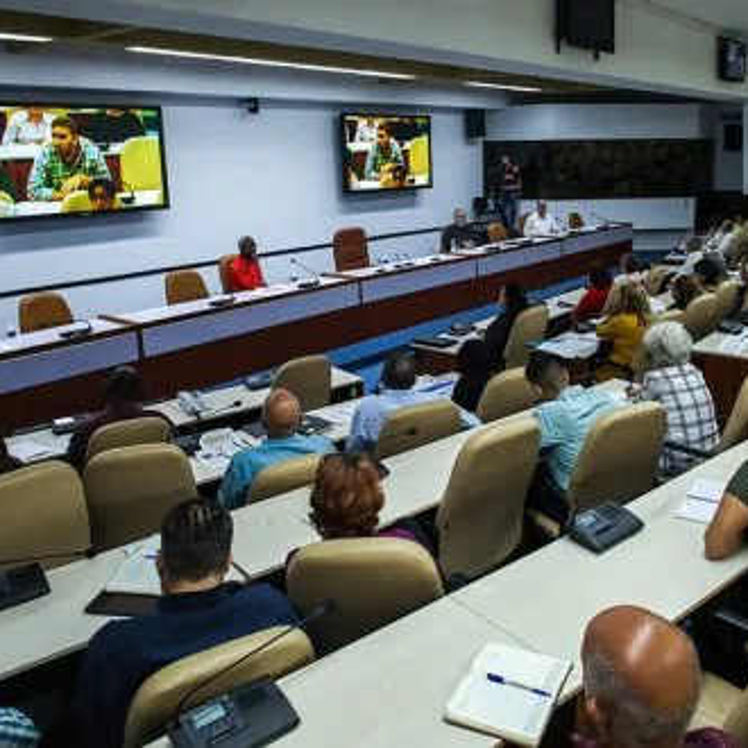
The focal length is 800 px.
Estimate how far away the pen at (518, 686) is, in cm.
190.1
